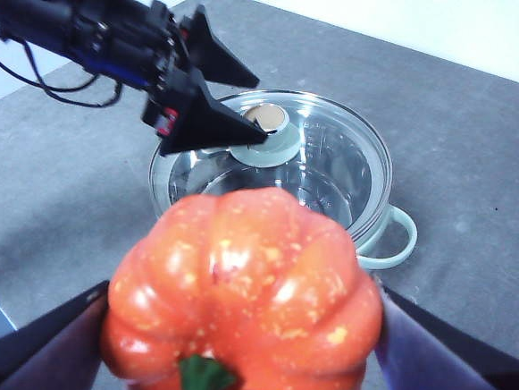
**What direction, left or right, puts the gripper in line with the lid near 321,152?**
right

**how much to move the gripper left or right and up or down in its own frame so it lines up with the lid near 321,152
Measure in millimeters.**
97 millimeters to the right and 33 millimeters down

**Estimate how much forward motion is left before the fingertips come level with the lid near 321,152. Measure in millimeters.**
355 millimeters

